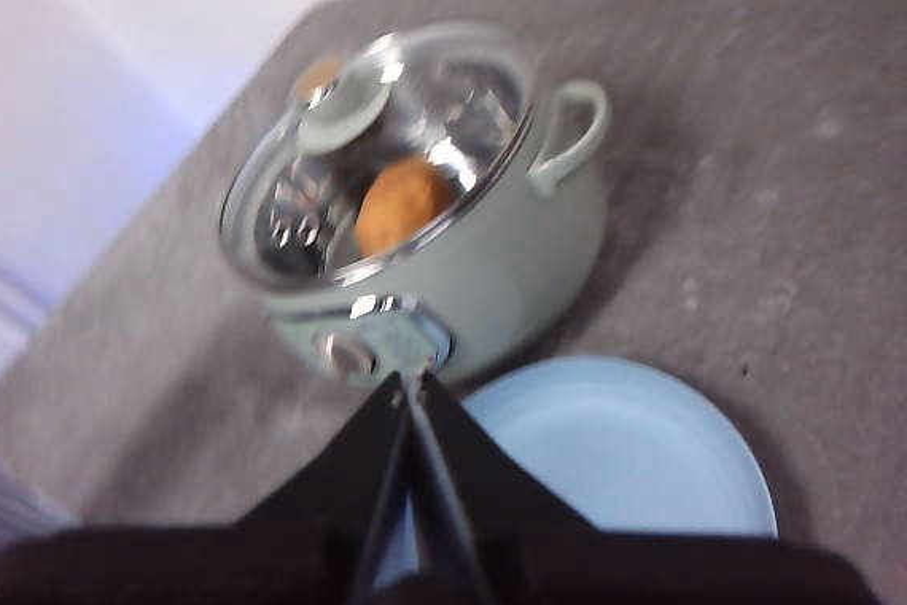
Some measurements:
> In image coordinates where y increases downward, which object has the bigger y value: the round knob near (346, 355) or the lid?
a: the lid
b: the round knob
b
> If the image were mistakenly rotated 180 degrees, which side of centre would the plate near (626, 443) land on, right or left?
a: right
b: left
b
> If rows were numbered upward starting from the bottom edge, which of the lid or the round knob would be in a higher-numbered row?
a: the round knob
b: the lid
b
